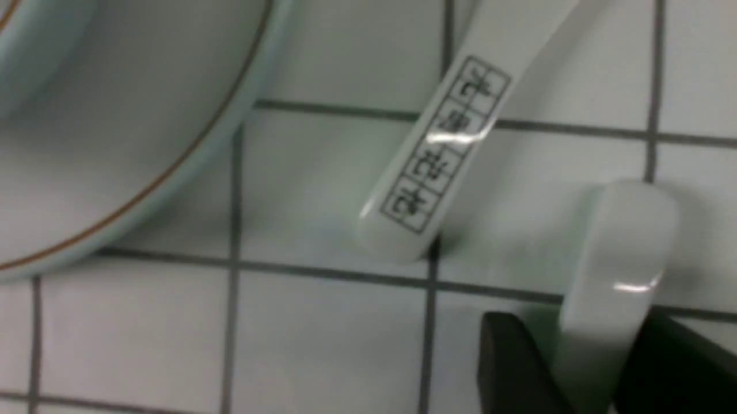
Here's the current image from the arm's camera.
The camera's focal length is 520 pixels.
distance camera the labelled spoon at pixel (443, 155)
Give it in centimeters.
11.3
Tell me if the spot at (703, 58) is beyond 7 cm from the camera. (yes/no)
Yes.
Between the labelled spoon at pixel (443, 155) and the spot at (703, 58), how far is it? Give it in centimeters.
6.3
